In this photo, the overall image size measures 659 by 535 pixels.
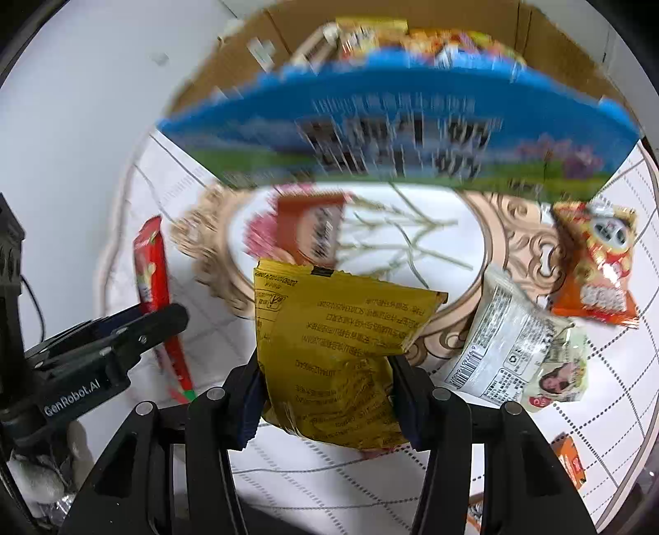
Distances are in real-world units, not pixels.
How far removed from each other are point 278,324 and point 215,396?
0.118 ft

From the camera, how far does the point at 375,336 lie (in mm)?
93

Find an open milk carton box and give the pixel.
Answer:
(395, 140)

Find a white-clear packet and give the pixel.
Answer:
[515, 346]

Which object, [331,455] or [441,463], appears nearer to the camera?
[441,463]

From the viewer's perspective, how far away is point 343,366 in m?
0.09

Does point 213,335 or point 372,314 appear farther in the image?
point 213,335

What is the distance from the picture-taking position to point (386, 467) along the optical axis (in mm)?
169

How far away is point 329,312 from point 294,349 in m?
0.02

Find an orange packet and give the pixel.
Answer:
[597, 268]

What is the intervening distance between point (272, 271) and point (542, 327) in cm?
19.2

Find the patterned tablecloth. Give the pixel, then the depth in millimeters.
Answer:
(412, 222), 190 millimeters

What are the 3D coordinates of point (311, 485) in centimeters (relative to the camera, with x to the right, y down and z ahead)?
(-1.7, 20.1, 18.4)

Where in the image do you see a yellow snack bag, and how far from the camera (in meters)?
(330, 329), 0.092 meters

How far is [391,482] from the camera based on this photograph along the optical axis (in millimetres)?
164

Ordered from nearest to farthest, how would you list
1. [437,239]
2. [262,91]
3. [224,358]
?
1. [262,91]
2. [437,239]
3. [224,358]

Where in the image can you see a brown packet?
(313,226)

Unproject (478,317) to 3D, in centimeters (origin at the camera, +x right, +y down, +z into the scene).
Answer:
(11.0, 3.0, 16.2)

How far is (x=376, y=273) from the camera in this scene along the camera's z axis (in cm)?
19.3

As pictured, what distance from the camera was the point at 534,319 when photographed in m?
0.14

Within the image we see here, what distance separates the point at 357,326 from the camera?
3.64 inches

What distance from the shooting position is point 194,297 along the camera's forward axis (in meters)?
0.26

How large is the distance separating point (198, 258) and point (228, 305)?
69 millimetres
